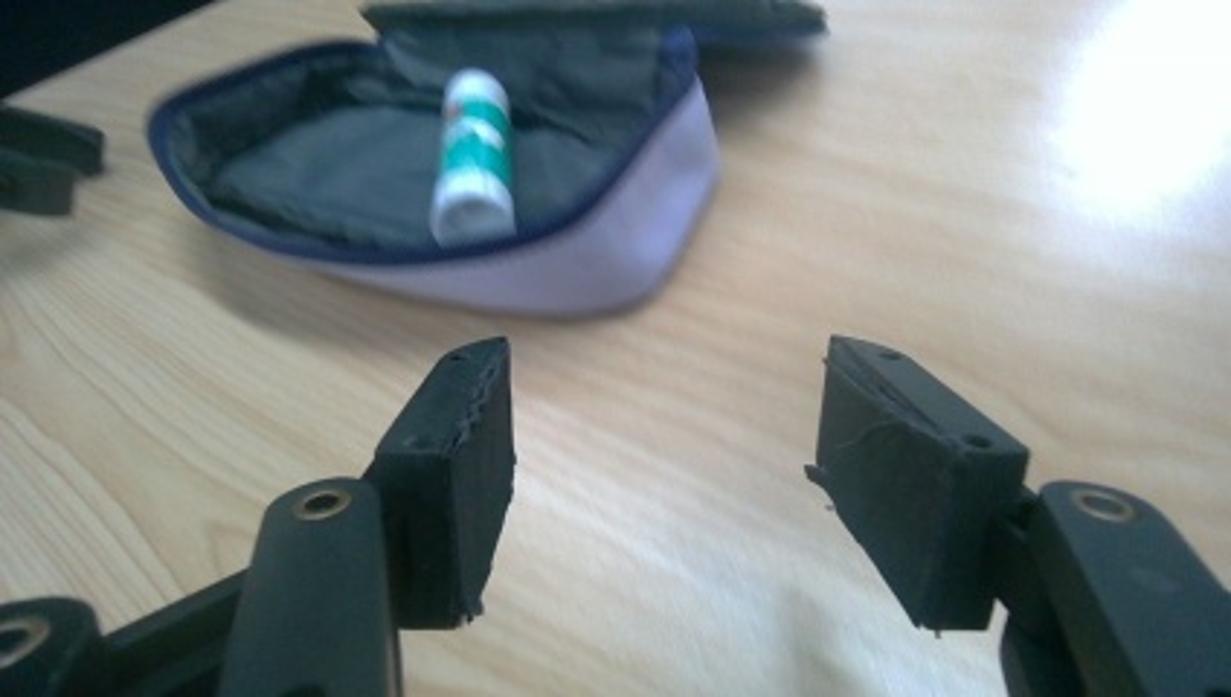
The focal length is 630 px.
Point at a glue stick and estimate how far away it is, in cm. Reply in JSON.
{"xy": [471, 152], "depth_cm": 21.0}
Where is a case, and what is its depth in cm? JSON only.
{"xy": [582, 268], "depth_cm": 17.8}
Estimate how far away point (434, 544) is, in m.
0.071
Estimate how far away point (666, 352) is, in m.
0.182
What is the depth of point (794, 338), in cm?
17.8
